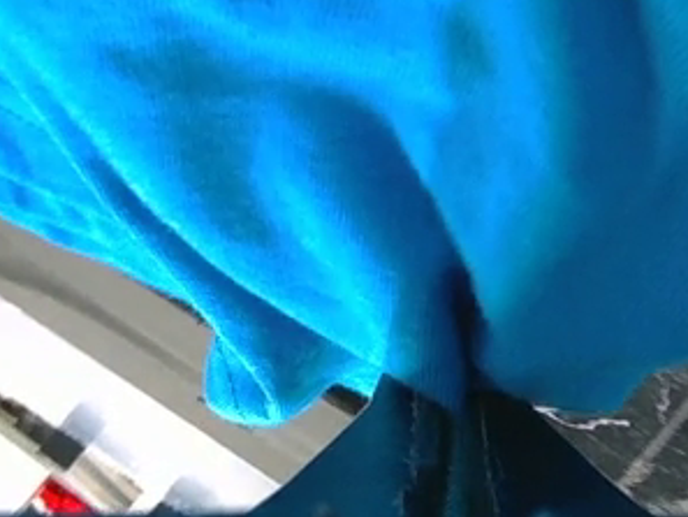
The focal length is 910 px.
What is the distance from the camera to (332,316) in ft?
0.418

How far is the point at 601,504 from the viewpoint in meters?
0.079

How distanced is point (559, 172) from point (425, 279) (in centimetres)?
2.7

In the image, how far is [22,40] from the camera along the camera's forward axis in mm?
132

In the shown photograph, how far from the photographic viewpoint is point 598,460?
0.157 m

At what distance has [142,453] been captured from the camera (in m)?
0.531

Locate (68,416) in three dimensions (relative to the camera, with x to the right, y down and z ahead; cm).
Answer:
(-18.2, 10.5, 63.8)

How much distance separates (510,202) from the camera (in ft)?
0.299

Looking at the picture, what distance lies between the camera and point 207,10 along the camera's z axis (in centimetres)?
10.7

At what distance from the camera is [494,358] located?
107 millimetres

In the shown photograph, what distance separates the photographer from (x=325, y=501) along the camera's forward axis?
0.083 metres

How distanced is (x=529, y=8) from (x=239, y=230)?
6.1cm

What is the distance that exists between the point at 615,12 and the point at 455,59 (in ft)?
0.063

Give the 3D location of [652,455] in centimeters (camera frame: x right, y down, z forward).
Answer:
(5.0, 3.2, 14.2)

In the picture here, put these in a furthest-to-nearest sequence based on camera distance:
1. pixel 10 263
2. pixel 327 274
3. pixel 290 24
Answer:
pixel 10 263
pixel 327 274
pixel 290 24

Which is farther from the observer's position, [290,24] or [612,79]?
[290,24]

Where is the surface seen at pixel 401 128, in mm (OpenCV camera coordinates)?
(7, -14, 100)

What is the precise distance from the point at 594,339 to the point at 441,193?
25 millimetres

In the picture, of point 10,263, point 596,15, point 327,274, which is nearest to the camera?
point 596,15

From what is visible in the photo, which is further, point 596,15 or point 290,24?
point 290,24

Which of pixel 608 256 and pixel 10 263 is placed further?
pixel 10 263

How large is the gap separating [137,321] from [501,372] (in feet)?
0.616
